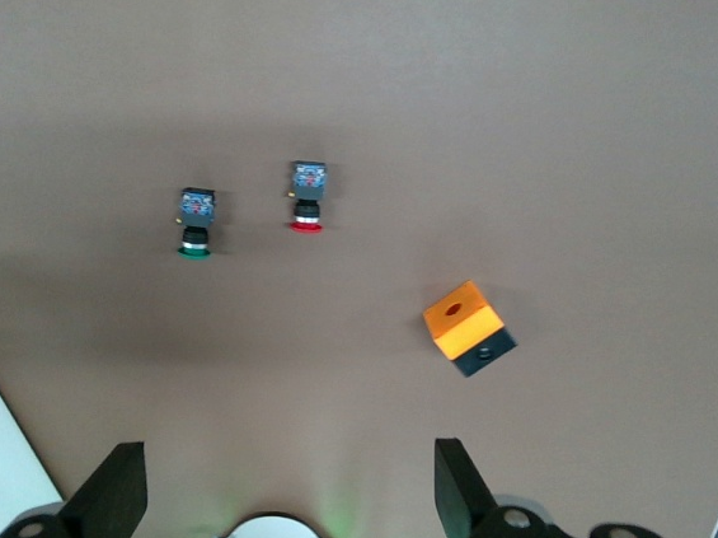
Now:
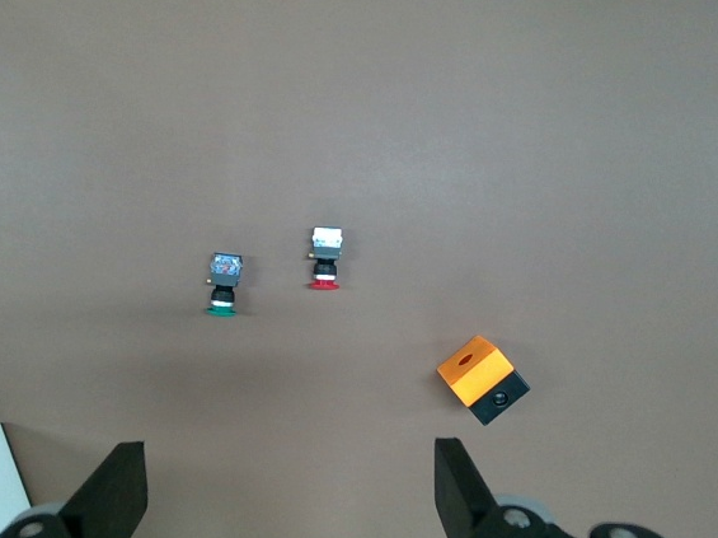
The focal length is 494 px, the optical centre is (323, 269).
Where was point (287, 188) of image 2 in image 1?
[264, 114]
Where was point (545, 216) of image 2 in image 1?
[559, 154]
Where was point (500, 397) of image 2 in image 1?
[484, 352]
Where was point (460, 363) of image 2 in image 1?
[447, 312]
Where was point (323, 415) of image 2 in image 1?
[304, 353]
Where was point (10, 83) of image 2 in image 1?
out of view
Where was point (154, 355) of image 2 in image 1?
[126, 293]
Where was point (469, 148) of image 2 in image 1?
[480, 69]
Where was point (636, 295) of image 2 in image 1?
[644, 243]
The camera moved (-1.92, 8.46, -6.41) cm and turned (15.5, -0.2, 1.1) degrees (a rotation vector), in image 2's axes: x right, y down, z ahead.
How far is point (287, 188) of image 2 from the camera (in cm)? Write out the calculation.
In image 1: (264, 114)
Lens distortion: small
With the camera's turn undone = (264, 114) rotated by (-15.5, 0.2, -1.1) degrees = (267, 254)
Shift in y = 254 - 188 = 66 px
Pixels from centre = 254 - 269 = -15 px
Depth = (focal length × move down - pixels from centre × move ahead) / shift = (494 × 8.46 - (-15) × (-6.41)) / 66 = (4179.24 - 96.15) / 66 = 4083.09 / 66 = 61.9 cm
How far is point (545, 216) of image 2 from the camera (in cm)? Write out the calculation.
In image 1: (559, 154)
Lens distortion: small
With the camera's turn undone = (559, 154) rotated by (-15.5, 0.2, -1.1) degrees = (554, 285)
Shift in y = 285 - 216 = 69 px
Pixels from centre = 285 - 269 = 16 px
Depth = (focal length × move down - pixels from centre × move ahead) / shift = (494 × 8.46 - 16 × (-6.41)) / 69 = (4179.24 - (-102.56)) / 69 = 4281.8 / 69 = 62.1 cm
